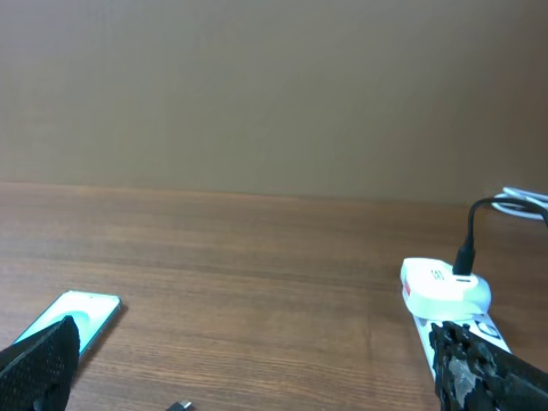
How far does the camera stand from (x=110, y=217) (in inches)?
21.81

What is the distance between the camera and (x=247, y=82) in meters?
0.572

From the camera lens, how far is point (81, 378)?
29.6cm

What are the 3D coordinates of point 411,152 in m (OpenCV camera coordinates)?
(0.219, -0.085, 0.601)

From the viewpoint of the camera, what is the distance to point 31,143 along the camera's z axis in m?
0.641

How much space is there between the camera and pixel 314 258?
47.0 cm

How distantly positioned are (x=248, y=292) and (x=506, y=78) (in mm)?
479

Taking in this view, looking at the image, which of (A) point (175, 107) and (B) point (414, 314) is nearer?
(B) point (414, 314)

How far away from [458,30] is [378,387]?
1.579ft

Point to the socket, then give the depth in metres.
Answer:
(446, 290), 0.330 metres

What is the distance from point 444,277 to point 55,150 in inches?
25.41

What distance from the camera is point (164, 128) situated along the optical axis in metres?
0.612

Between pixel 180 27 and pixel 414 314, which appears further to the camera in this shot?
pixel 180 27

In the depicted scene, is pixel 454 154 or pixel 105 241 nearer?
pixel 105 241

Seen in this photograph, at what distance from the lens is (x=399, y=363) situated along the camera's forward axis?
32.5cm

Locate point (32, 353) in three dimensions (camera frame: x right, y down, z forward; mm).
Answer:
(-49, 30, 73)

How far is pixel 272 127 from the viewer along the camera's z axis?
59.9 centimetres

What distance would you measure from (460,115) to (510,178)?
0.140 m
